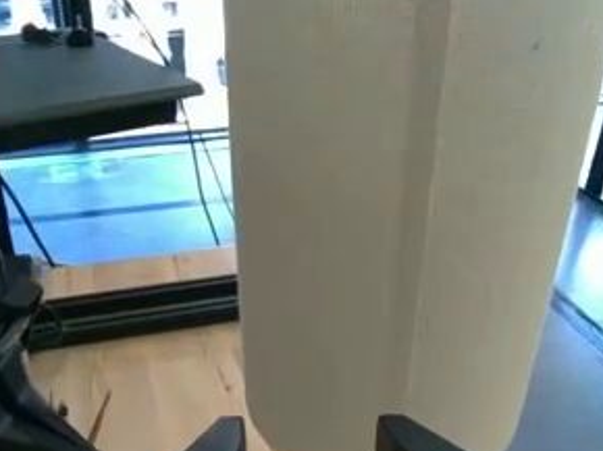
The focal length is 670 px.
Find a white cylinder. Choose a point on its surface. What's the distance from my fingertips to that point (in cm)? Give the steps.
Where the fingertips would meet: at (323, 438), depth ≈ 10.9 cm
White cylinder: at (418, 55), depth ≈ 21.1 cm
Ahead = object depth − fingertip depth = 21.1 − 10.9 = 10.2 cm
Right of the fingertips ≈ 4.0 cm
Down from the fingertips ≈ -10.3 cm
Straight-line distance = √(ahead² + right² + down²) = √(10.2² + 4.0² + (-10.3)²) = 15.0 cm
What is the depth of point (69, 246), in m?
2.735
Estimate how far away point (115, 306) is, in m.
0.777
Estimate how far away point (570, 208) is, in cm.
27.4
